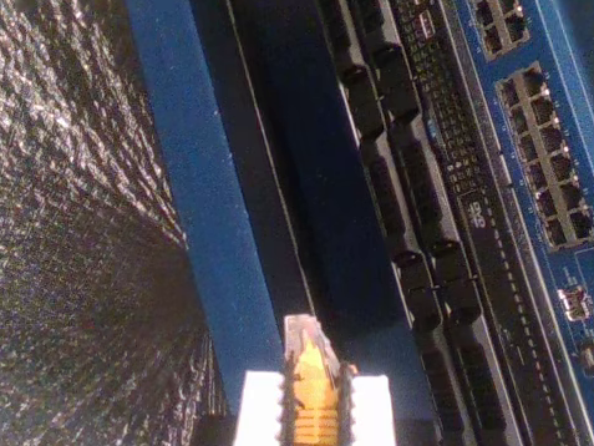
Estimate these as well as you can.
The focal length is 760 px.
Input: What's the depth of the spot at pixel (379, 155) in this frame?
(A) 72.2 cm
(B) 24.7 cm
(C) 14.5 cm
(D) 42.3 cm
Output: D
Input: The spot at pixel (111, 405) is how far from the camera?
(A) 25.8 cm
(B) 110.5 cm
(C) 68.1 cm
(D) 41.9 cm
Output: D
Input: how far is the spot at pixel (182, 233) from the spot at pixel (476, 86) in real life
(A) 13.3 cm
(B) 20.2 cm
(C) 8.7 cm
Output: B
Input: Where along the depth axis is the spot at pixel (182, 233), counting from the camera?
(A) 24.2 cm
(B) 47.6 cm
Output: B
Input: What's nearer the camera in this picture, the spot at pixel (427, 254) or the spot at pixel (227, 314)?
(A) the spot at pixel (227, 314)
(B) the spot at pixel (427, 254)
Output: B
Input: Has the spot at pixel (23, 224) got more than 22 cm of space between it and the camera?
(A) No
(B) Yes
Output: B
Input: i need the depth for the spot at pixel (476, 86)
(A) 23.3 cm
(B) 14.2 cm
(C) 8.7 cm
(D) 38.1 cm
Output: D
